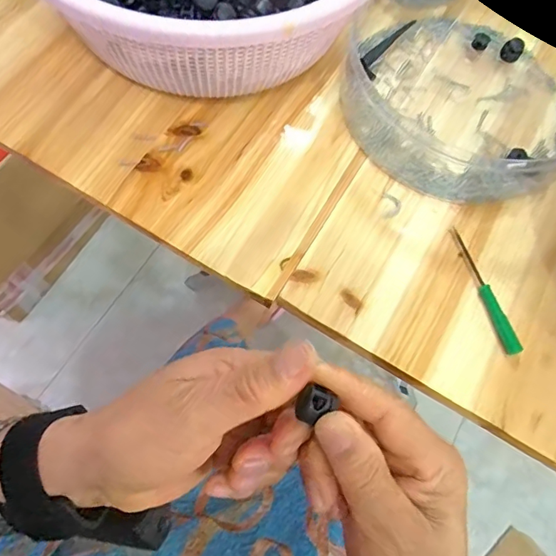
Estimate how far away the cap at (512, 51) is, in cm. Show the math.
Edges: (520, 38), (504, 61)
Actual span across the line of sight ≈ 2.4 cm
Span in pixels = √((520 - 504)² + (61 - 38)²) = 28 px
Focal length ≈ 490 px
Depth = focal length × actual span / span in pixels = 490 × 2.4 / 28 = 42.0 cm
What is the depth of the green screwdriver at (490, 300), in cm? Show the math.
Edges: (453, 228), (516, 355)
Actual span across the line of sight ≈ 9.8 cm
Span in pixels = √((516 - 453)² + (355 - 228)²) = 142 px
Depth = focal length × actual span / span in pixels = 490 × 9.8 / 142 = 33.8 cm
